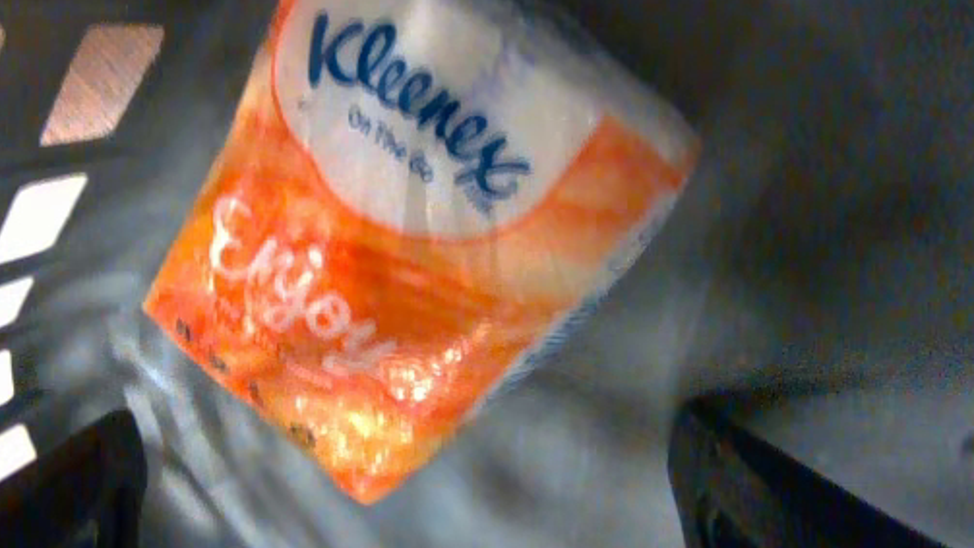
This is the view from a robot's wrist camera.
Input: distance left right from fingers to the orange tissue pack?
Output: 0.5 centimeters to the right
